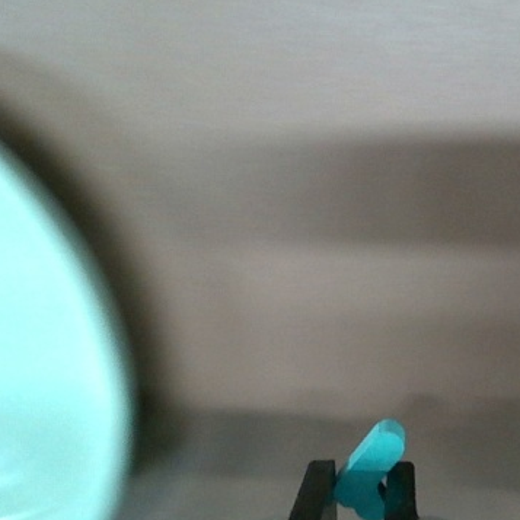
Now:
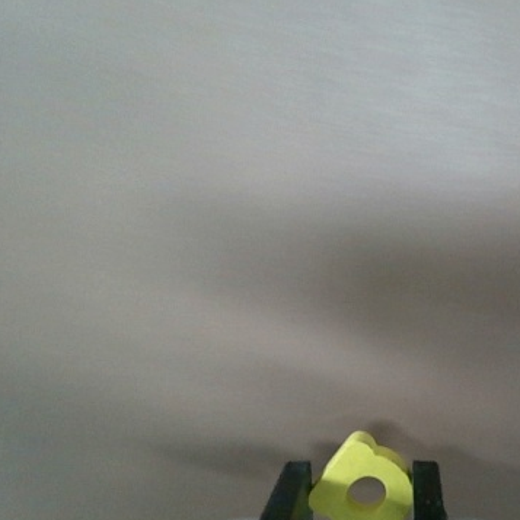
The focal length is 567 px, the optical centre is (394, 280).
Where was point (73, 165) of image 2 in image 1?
out of view
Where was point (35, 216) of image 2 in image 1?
[346, 53]
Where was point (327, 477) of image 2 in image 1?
moved
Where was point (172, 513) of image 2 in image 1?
out of view
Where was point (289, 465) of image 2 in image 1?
on the gripper
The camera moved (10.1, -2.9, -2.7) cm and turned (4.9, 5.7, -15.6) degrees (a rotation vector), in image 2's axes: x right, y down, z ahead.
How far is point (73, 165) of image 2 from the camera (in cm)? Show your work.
Same point in image 1: out of view, so can't triangulate
Estimated depth ≈ 17.2 cm
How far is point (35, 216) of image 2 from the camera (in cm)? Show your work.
Same point in image 1: (346, 53)
Lens distortion: small
Without the rotation = (346, 53) rotated by (-4.9, -5.7, 15.6) degrees = (347, 94)
Disparity in x = 347 - 35 = 312 px
Pixels from centre = 347 - 394 = -47 px
Depth = (focal length × move right - pixels from centre × move ahead) / disparity = (567 × 10.1 - (-47) × (-2.7)) / 312 = (5726.7 - 126.9) / 312 = 5599.8 / 312 = 17.9 cm
